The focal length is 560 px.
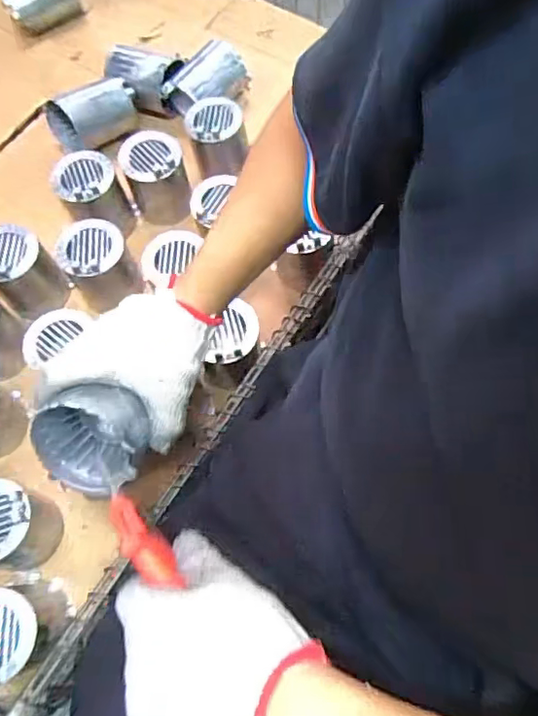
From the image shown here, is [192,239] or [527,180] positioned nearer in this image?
[527,180]

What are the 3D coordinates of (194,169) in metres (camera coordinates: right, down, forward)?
(-0.128, -0.328, 0.956)

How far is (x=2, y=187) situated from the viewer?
927mm

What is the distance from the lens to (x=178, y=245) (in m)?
0.730

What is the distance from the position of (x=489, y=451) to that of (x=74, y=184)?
2.245ft

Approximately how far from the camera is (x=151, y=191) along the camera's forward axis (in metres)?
0.858

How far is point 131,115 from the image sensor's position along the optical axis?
35.37 inches

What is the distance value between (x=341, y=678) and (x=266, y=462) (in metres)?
0.223

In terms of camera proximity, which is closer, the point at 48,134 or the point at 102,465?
the point at 102,465

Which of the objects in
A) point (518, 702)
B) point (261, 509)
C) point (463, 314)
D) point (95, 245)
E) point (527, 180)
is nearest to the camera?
point (527, 180)

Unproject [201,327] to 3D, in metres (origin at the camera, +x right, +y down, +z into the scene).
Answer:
(-0.057, -0.027, 0.481)

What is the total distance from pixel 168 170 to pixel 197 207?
7.4 cm

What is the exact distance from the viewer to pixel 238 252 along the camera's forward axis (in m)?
0.460

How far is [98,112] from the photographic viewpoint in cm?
86.2

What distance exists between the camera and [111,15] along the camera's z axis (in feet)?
3.408

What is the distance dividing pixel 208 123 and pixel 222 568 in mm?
654

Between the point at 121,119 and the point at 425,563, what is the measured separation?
2.717 ft

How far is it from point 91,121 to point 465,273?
798 millimetres

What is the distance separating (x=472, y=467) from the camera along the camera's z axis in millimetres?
266

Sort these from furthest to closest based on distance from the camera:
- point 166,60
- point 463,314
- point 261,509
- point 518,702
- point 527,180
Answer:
1. point 166,60
2. point 261,509
3. point 518,702
4. point 463,314
5. point 527,180

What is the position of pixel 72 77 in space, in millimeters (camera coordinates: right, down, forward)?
(-351, -506, 997)

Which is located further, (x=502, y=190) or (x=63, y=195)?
(x=63, y=195)

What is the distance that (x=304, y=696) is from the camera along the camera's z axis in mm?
282
